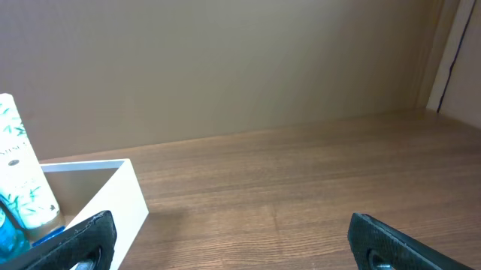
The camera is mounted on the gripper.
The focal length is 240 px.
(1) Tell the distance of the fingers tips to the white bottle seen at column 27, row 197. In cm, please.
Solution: From the fingertips, the distance to the white bottle seen at column 27, row 197 comes to 37.9 centimetres.
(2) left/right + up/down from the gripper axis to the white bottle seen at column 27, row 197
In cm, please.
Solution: Aligning the claw with the white bottle seen at column 27, row 197 in the end effector's frame takes 29.2 centimetres to the left and 14.6 centimetres down.
